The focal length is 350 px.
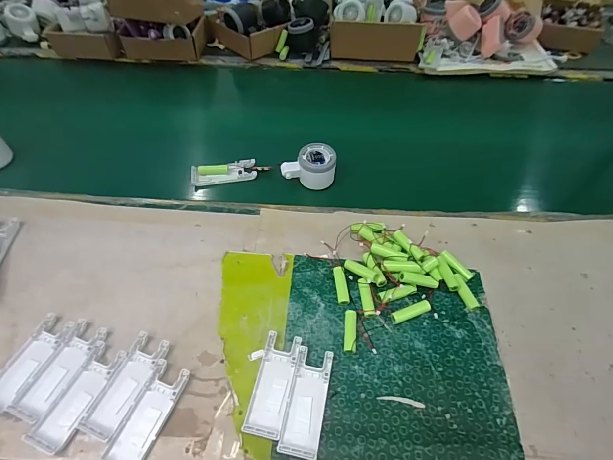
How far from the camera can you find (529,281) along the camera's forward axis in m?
0.466

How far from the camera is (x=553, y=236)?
1.658ft

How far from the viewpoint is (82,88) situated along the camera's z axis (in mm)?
849

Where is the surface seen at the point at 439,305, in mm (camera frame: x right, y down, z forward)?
(168, 95, 447)

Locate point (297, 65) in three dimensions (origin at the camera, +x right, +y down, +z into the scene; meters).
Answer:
(-0.019, -0.365, 0.785)

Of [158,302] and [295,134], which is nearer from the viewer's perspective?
[158,302]

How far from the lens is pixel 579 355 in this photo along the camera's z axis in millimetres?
410

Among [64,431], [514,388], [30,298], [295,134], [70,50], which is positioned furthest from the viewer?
[295,134]

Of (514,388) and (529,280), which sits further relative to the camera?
(529,280)

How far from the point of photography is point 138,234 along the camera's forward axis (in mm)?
504

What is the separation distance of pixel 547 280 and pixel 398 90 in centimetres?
68.3

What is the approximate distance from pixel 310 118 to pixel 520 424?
88.9 centimetres

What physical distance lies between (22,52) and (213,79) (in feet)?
1.373

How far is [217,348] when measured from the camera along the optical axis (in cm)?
41.1

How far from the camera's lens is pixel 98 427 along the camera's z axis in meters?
0.353

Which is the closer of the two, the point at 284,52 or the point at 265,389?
the point at 265,389

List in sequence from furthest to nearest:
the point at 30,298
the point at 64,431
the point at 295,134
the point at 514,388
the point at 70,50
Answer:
the point at 295,134 > the point at 70,50 > the point at 30,298 > the point at 514,388 > the point at 64,431

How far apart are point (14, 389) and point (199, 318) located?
0.653 feet

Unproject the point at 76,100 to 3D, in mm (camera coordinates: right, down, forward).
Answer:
(-562, -317, 865)

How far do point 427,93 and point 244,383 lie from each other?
0.884 meters

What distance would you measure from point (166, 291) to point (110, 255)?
101 millimetres

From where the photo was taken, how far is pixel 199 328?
42.5cm

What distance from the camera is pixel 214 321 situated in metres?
0.431
